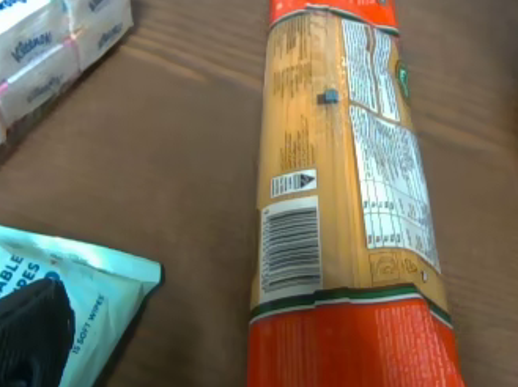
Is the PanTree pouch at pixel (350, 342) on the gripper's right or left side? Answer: Right.
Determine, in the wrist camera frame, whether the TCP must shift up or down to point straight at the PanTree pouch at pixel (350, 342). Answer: Down.
